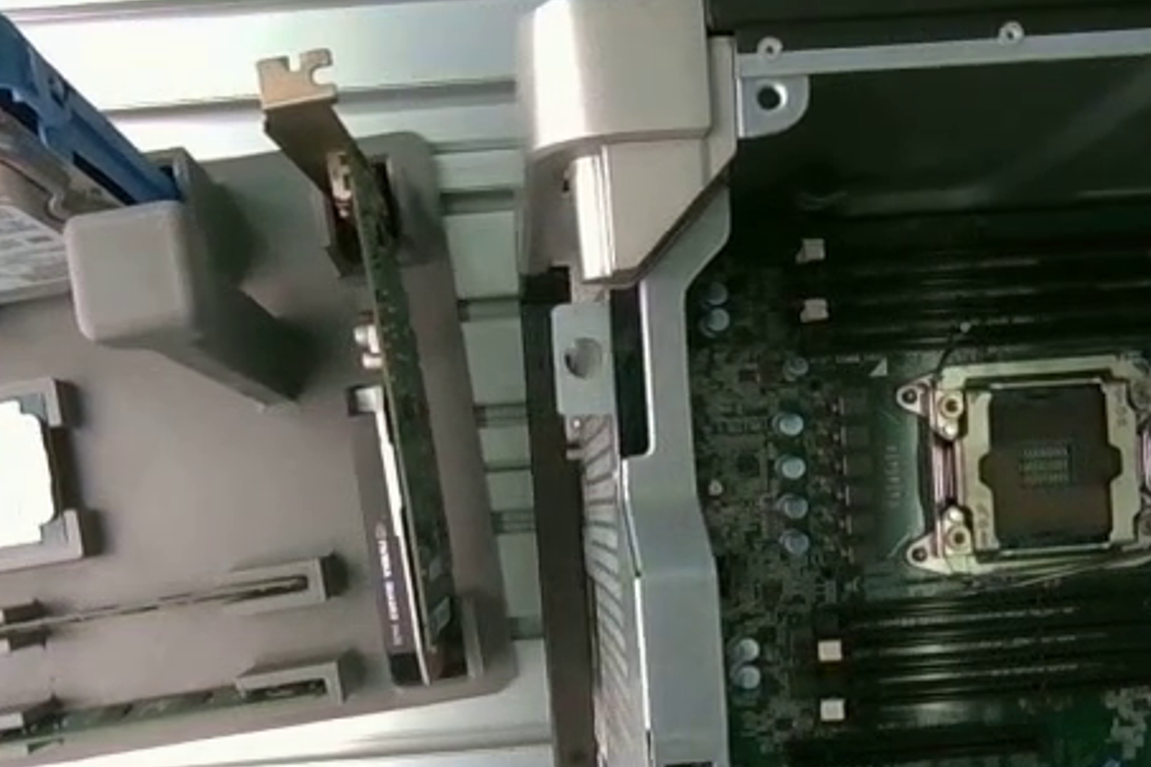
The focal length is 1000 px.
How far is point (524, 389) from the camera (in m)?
0.36
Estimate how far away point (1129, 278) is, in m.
0.35
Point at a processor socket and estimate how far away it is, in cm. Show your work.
Location: (1045, 450)
Opposite edges: (1037, 362), (1048, 570)
Size in pixels = sqrt((1048 - 1037)**2 + (570 - 362)**2) = 208 px
True size ~ 7.4 cm
Distance = focal length * true size / size in pixels = 1000 * 7.4 / 208 = 35.6 cm
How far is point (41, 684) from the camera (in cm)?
36.3
